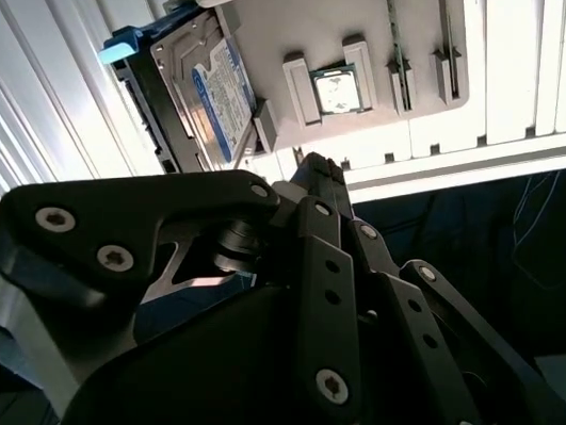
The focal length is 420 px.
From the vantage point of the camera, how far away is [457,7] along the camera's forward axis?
0.299 meters

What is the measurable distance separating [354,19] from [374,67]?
39 mm

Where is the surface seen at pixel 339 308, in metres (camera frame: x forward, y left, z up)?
(0.084, -0.011, -0.019)

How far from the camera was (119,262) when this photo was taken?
74 mm

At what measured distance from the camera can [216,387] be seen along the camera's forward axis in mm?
67

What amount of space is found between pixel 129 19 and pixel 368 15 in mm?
185

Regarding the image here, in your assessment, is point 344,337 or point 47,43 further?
point 47,43

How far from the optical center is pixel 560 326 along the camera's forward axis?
5.225 feet

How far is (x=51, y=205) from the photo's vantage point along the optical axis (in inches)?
3.01

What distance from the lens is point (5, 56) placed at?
35.4cm

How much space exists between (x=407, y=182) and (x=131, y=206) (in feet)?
1.103

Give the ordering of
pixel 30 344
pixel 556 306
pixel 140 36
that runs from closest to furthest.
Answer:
pixel 30 344, pixel 140 36, pixel 556 306

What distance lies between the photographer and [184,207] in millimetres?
94

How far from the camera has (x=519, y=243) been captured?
138.7 cm

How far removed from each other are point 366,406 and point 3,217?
0.229ft

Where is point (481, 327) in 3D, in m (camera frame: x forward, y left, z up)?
(0.104, -0.049, -0.029)

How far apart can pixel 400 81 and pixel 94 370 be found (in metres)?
0.300

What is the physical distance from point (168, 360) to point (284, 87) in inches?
11.91

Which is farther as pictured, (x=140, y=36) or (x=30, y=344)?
(x=140, y=36)

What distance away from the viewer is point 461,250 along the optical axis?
4.624 feet

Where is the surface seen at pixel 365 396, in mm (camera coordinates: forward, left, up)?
(75, -15, -33)

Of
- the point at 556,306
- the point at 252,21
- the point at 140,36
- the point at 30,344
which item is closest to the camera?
the point at 30,344

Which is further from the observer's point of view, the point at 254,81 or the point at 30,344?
the point at 254,81
